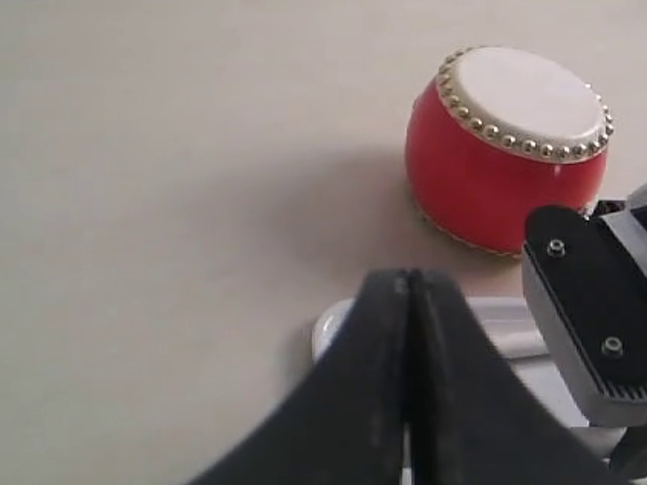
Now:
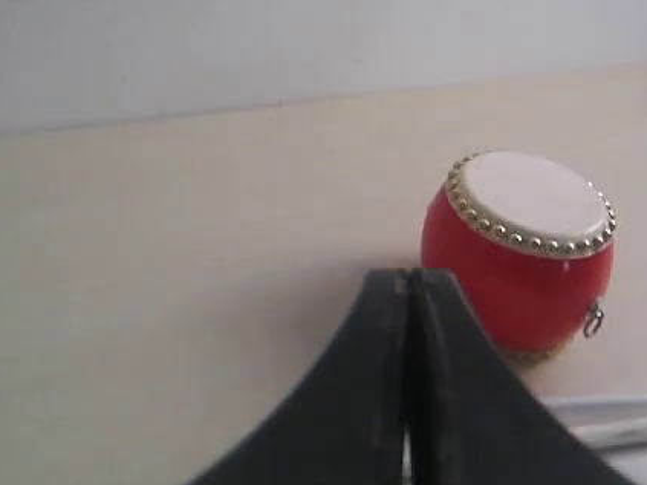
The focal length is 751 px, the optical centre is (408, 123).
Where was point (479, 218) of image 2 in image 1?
[471, 116]
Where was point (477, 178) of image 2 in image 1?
[471, 75]
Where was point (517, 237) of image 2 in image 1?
[510, 139]
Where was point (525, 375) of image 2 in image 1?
[506, 276]
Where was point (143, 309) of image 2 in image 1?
[112, 194]
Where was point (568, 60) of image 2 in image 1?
out of view
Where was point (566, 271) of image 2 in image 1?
[558, 175]
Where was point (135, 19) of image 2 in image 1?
out of view
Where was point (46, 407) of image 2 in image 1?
[9, 291]
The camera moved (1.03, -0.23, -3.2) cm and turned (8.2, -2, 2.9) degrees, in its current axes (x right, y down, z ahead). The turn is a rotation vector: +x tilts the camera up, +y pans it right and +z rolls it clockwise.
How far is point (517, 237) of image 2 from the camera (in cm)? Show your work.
In image 1: (510, 139)
Lens distortion: small
Without the rotation = (510, 139) rotated by (-8.2, 2, -2.9) degrees = (542, 242)
Shift in x = 542 - 517 = 25 px
Pixels from centre = 542 - 408 = 134 px
Depth = (focal length · move right - pixels from centre · move ahead) / shift = (751 · 1.03 - 134 · (-3.2)) / 25 = (773.53 - (-428.8)) / 25 = 1202.33 / 25 = 48.1 cm
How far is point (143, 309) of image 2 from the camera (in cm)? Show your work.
In image 1: (112, 194)
Lens distortion: small
Without the rotation = (112, 194) rotated by (-8.2, 2, -2.9) degrees = (142, 318)
Shift in y = 318 - 309 = 9 px, too small to triangulate
Depth by eye ≈ 50.6 cm
